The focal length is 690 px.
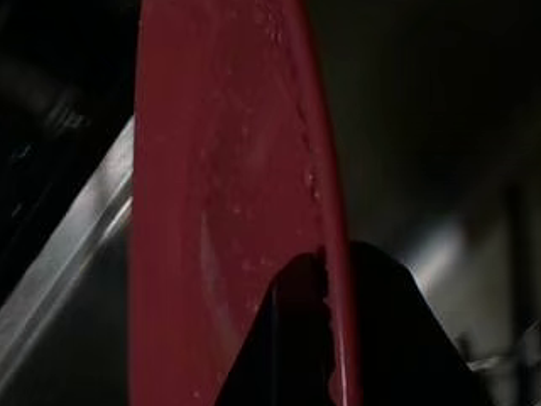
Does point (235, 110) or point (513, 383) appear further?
point (513, 383)

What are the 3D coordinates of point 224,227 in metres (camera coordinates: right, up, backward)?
(-0.013, -0.006, -0.187)

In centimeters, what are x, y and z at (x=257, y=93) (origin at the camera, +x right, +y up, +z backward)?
(-0.3, 2.5, -15.4)

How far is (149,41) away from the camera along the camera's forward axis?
218 millimetres

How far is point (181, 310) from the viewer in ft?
0.704

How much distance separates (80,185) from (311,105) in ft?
1.047

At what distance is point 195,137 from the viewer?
205 millimetres

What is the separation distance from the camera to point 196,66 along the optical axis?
0.639 ft

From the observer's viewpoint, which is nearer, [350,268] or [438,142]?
[350,268]

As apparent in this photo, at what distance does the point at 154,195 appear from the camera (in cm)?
23.2

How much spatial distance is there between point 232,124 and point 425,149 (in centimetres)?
24.8

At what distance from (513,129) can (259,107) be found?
281 mm

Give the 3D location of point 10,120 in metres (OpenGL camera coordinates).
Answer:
(-0.141, 0.045, -0.368)

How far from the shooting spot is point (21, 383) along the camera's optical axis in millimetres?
409

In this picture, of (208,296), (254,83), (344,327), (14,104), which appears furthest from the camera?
(14,104)

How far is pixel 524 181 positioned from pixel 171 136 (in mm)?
259

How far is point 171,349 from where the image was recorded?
0.720 feet

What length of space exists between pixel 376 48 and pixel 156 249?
0.579 ft

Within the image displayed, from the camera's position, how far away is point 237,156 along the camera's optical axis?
174 mm

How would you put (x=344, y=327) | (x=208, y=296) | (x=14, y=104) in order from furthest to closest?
(x=14, y=104), (x=208, y=296), (x=344, y=327)

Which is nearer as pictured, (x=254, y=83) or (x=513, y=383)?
(x=254, y=83)

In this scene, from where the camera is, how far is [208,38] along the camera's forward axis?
0.183m

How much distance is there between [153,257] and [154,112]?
0.162ft
